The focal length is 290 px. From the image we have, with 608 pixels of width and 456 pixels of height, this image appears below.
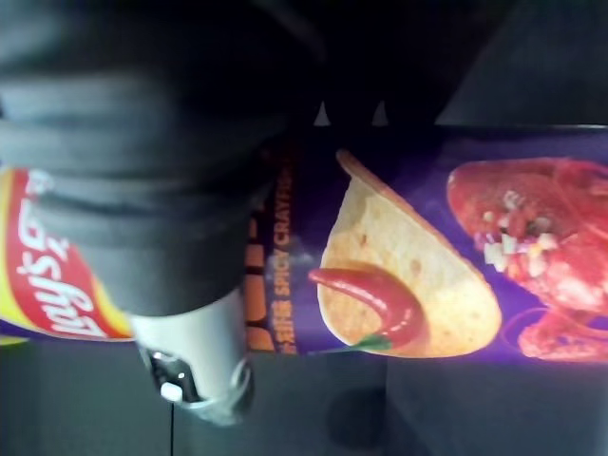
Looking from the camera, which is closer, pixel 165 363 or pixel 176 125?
pixel 176 125

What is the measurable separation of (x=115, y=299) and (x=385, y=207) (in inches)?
2.63

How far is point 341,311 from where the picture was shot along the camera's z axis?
0.250 ft

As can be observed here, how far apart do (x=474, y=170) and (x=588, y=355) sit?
59mm

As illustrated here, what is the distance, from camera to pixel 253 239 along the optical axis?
74 mm

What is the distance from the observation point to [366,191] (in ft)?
0.24

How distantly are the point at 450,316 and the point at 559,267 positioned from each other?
0.03 meters

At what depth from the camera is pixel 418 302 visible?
7.5cm

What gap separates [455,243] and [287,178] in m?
0.05

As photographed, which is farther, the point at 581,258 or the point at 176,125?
the point at 581,258

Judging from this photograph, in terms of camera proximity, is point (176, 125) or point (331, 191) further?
point (331, 191)

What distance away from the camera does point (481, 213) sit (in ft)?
0.23

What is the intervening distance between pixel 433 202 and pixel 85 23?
0.07m

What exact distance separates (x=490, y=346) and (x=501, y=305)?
0.01 m

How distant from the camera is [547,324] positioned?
72 mm

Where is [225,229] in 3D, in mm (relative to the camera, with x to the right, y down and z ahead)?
(-14, -2, 57)

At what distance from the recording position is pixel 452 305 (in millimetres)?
74

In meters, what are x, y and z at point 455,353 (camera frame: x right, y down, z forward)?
(0.044, 0.032, 0.080)

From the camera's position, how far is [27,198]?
7.4 centimetres

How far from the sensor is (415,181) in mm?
74

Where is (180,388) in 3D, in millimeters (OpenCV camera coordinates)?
(-29, 37, 71)
